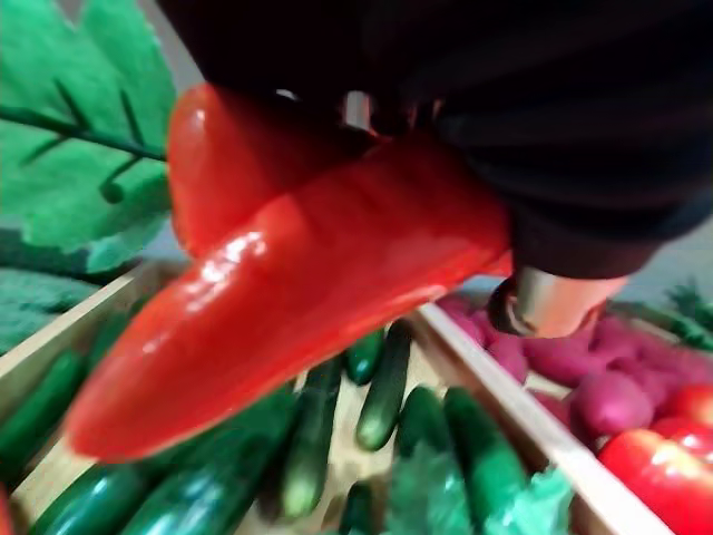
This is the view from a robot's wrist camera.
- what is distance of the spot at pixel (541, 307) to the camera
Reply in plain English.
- The spot at pixel (541, 307) is at a depth of 0.084 metres.
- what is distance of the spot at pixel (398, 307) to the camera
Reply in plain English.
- The spot at pixel (398, 307) is at a depth of 0.070 metres.
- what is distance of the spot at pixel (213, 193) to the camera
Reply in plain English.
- The spot at pixel (213, 193) is at a depth of 0.073 metres.
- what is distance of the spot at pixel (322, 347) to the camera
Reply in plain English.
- The spot at pixel (322, 347) is at a depth of 0.070 metres.
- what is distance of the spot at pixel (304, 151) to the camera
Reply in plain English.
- The spot at pixel (304, 151) is at a depth of 0.074 metres.
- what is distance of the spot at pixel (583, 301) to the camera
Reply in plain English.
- The spot at pixel (583, 301) is at a depth of 0.078 metres.
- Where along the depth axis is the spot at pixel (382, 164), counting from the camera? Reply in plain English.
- The spot at pixel (382, 164) has a depth from the camera of 0.068 metres.
